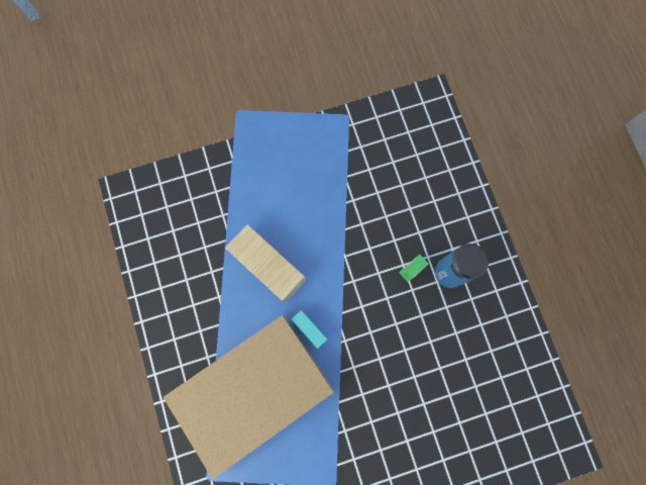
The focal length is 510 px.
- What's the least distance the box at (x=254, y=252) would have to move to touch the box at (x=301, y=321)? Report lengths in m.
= 0.030
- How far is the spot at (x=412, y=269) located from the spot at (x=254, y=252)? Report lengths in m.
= 0.257
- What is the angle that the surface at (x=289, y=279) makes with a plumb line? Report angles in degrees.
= 90
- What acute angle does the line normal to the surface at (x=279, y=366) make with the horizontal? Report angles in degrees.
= 90
